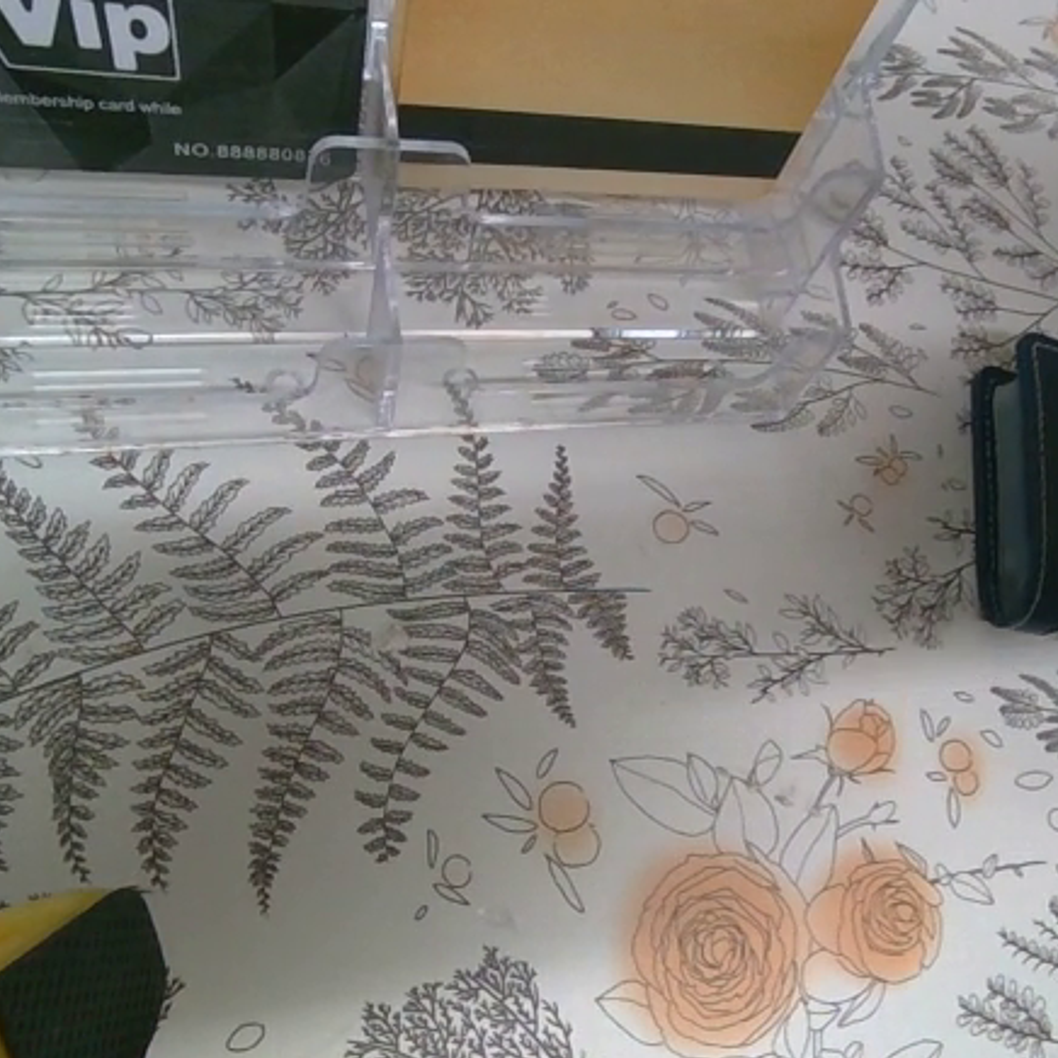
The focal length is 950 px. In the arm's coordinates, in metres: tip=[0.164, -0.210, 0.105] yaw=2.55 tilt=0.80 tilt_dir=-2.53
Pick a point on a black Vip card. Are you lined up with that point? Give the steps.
Black Vip card: at (132, 86)
Where the gripper would land, going straight down: (437, 896)
Offset right in the picture ≈ -0.064 m
Offset up in the picture ≈ 0.129 m
Picture right, in the arm's axes = (cos(yaw), sin(yaw)) = (cos(2.55), sin(2.55)) = (-0.830, 0.558)
Picture up, in the arm's axes = (-sin(yaw), cos(yaw)) = (-0.558, -0.830)
Move = offset right · picture right + offset up · picture up = -0.064 · (-0.830, 0.558) + 0.129 · (-0.558, -0.830) = (-0.019, -0.143) m
Goal = tip + move = (0.164, -0.210) + (-0.019, -0.143) = (0.145, -0.353) m
Length of the move = √((-0.019)² + (-0.143)²) = 0.144 m
Lined up (within 0.02 m)? 0.144 ≥ 0.02, so no
